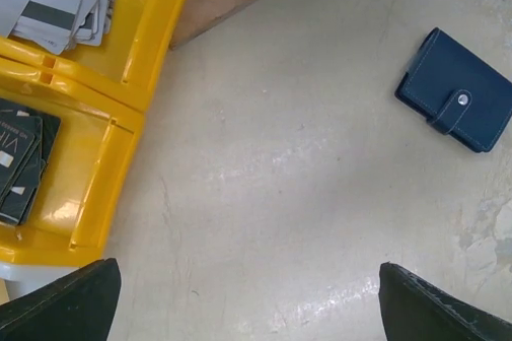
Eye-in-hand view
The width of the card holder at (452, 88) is 11 cm.
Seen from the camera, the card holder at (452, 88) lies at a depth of 40 cm.
